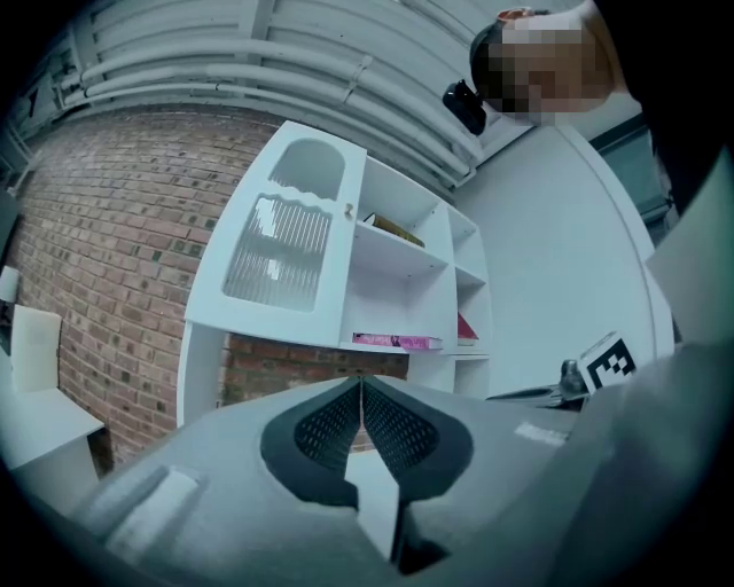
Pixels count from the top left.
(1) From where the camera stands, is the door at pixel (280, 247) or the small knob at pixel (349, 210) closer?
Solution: The door
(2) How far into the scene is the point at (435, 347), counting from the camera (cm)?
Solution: About 42.5cm
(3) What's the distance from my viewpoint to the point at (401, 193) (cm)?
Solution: About 68.4cm
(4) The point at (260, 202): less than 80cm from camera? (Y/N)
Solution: Y
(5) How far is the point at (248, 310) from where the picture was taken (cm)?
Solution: About 28.0cm
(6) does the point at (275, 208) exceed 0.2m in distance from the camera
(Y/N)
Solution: Y
